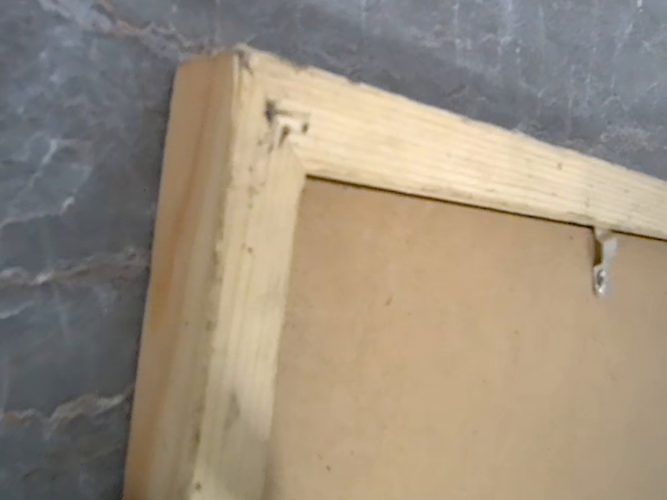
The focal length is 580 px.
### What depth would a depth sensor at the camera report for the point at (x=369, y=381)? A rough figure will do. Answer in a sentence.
The depth is 13 cm.

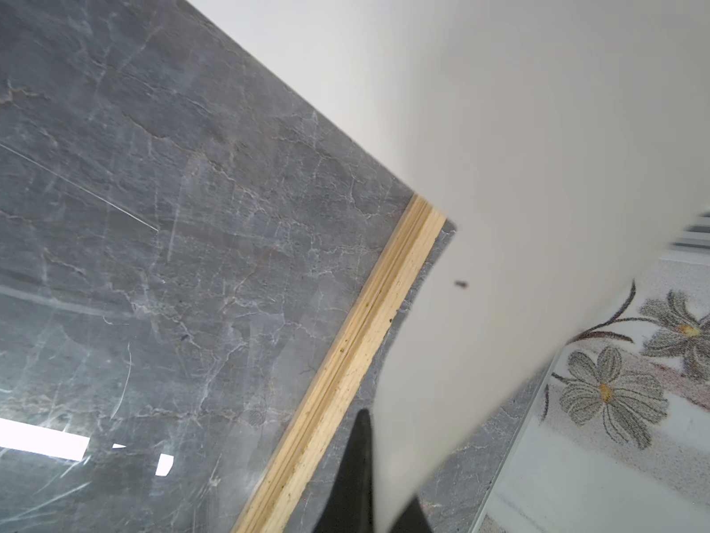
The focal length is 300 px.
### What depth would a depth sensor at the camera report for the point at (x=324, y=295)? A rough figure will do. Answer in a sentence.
The depth is 19 cm.

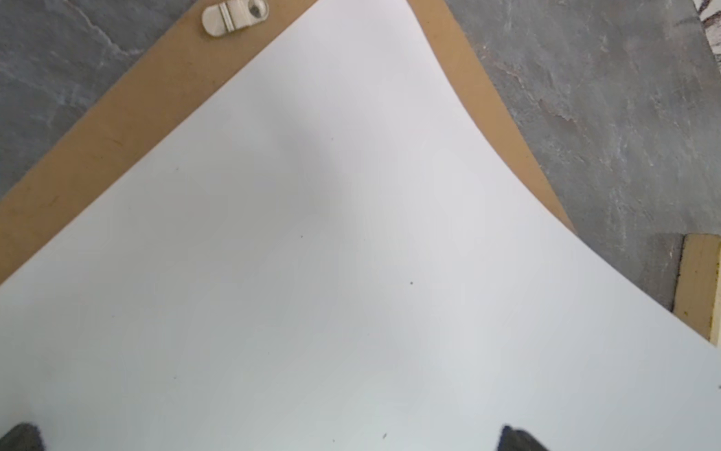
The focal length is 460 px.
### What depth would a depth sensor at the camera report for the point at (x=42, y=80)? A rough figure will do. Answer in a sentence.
The depth is 9 cm.

